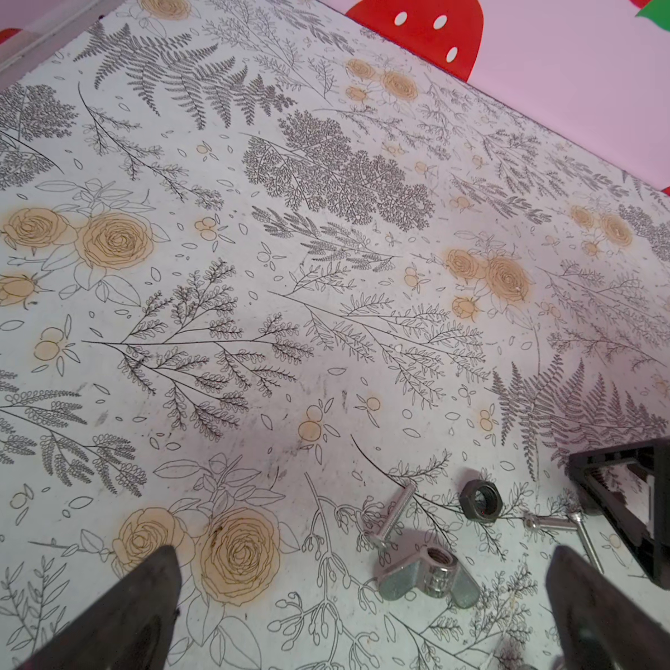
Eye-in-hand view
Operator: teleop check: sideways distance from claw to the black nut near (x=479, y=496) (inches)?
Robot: 2.6in right
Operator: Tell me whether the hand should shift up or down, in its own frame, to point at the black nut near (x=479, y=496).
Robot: Down
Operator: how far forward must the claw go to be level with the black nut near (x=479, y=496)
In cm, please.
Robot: About 9.9cm
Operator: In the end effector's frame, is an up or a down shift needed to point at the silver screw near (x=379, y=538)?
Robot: Down
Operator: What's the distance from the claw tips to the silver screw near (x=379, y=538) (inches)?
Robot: About 4.3in
